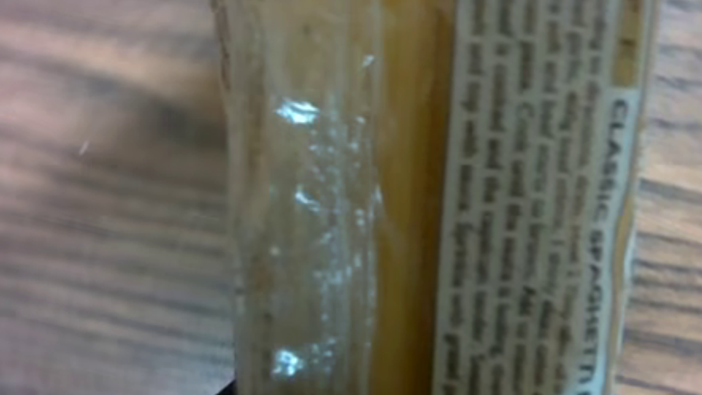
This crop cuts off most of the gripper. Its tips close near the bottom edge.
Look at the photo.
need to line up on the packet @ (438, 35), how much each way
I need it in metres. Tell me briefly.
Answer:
Adjust 0.003 m to the right and 0.063 m up.
